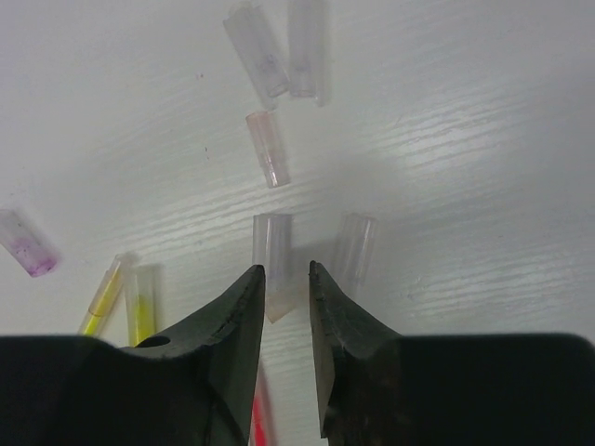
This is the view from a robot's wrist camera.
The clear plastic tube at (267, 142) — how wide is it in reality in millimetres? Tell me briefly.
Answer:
About 12 mm, judging by the image.
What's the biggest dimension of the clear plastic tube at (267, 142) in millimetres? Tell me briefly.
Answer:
Somewhere around 34 mm.
